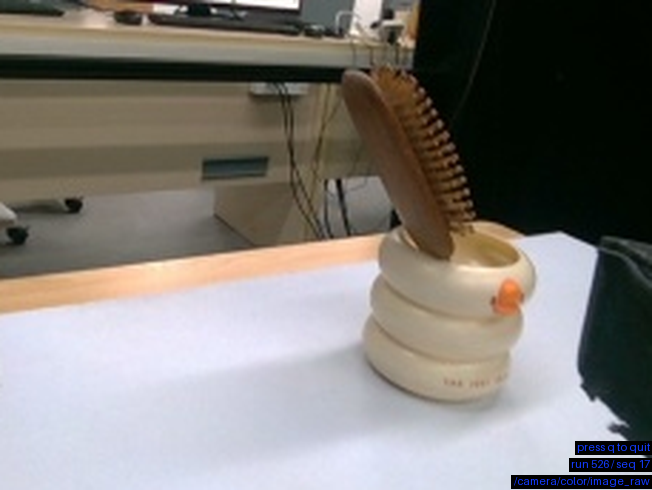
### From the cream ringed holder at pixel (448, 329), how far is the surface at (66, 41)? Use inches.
46.9 inches

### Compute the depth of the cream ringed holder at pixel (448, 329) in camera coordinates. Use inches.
16.3 inches

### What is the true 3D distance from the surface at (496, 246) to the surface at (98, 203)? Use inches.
81.8 inches

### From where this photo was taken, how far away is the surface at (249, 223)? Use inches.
86.5 inches

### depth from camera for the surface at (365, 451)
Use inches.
14.9 inches

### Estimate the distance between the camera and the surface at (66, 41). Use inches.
50.3 inches

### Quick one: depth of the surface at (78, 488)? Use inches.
12.0 inches

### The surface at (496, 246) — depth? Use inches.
18.1 inches

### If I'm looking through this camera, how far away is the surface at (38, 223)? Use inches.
79.6 inches

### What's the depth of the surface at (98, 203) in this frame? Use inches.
89.7 inches

